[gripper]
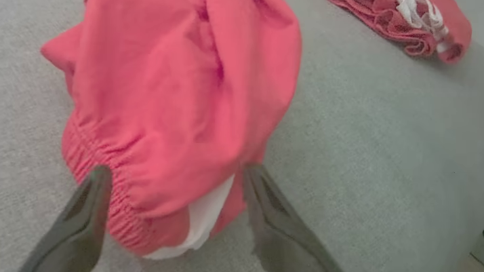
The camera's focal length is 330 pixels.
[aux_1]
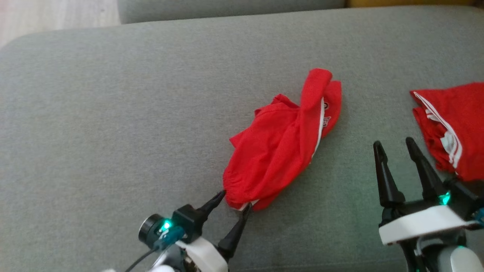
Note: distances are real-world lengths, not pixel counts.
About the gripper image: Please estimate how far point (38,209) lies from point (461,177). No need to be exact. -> 12 in
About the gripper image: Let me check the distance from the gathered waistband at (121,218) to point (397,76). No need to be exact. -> 12 in
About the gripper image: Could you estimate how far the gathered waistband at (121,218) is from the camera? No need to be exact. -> 4 in
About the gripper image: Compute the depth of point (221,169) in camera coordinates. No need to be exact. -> 5 in
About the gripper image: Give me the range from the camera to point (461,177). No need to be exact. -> 12 in
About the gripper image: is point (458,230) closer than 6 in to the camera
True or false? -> false
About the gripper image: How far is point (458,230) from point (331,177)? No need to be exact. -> 4 in
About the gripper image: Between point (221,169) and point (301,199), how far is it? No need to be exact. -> 4 in
